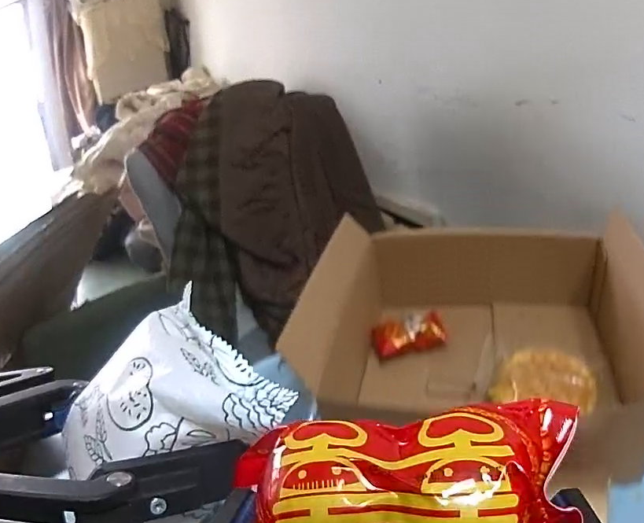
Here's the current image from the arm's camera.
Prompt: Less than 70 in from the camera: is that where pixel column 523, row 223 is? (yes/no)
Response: yes

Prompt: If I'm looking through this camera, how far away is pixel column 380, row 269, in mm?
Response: About 498 mm.

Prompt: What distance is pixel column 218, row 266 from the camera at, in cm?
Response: Roughly 87.8 cm.

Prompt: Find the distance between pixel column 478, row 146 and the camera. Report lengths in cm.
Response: Pixel column 478, row 146 sits about 85.4 cm away.

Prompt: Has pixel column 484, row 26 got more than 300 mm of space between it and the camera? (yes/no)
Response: yes

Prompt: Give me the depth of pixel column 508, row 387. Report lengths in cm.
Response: Somewhere near 34.5 cm.

